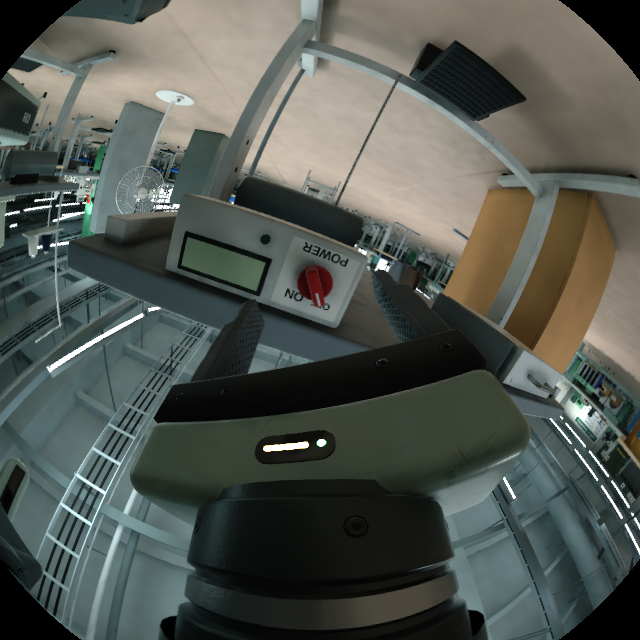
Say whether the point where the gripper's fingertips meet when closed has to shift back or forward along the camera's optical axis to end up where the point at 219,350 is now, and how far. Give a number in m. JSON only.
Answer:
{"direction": "back", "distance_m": 0.064}

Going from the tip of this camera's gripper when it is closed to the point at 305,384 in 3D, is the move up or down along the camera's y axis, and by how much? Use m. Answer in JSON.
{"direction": "down", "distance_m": 0.035}

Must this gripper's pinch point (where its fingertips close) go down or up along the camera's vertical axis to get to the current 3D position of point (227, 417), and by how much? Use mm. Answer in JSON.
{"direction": "down", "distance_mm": 45}

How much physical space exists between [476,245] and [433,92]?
2.896 ft

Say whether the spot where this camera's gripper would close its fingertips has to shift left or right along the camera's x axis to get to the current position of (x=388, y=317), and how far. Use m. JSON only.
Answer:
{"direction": "right", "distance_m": 0.046}

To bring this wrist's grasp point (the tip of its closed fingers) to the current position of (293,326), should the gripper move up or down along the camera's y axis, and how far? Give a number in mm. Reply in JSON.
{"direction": "down", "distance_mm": 23}

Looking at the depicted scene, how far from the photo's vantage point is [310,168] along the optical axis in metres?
2.640

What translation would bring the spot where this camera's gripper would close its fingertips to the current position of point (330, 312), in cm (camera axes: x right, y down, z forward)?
(1.4, 0.9, 6.0)

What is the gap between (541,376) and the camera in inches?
13.06

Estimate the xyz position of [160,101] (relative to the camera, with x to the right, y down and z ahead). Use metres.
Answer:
(-1.286, -1.762, 1.047)

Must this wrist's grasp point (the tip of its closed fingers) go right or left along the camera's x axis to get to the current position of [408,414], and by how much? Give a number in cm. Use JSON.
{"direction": "right", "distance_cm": 2.3}

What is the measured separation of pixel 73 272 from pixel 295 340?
8.890 metres

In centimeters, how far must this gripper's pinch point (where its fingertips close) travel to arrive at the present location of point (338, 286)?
5.6

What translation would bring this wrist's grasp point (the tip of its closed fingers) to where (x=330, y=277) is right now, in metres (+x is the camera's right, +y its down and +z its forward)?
(0.013, -0.023, 0.035)

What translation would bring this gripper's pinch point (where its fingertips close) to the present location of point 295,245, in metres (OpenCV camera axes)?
(-0.020, -0.053, 0.031)

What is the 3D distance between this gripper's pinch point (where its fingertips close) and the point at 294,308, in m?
0.061

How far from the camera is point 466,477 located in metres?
0.035

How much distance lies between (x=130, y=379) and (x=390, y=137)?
4720 mm

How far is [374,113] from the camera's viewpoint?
83.7 cm

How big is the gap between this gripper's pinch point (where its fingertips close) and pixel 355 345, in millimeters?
89
